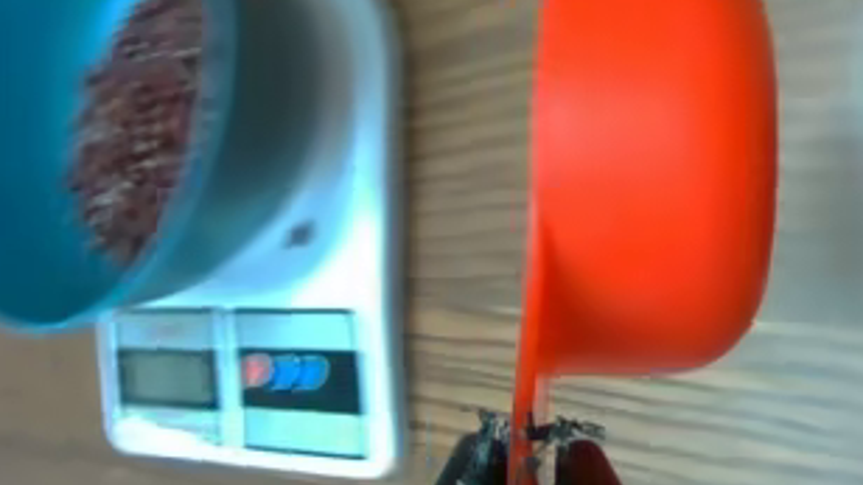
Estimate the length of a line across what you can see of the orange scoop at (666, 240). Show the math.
Real size ≈ 2.8 cm
Edges: (530, 231), (768, 247)
Size in pixels = √((768 - 530)² + (247 - 231)²) = 239 px
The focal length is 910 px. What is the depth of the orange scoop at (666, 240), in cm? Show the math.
Depth = focal length · real size / size in pixels = 910 · 2.8 / 239 = 10.7 cm
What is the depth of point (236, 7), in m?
0.27
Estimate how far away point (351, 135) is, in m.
0.34
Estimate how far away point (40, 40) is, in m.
0.36
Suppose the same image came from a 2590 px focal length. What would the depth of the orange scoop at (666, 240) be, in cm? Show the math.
Depth = focal length · real size / size in pixels = 2590 · 2.8 / 239 = 30.3 cm
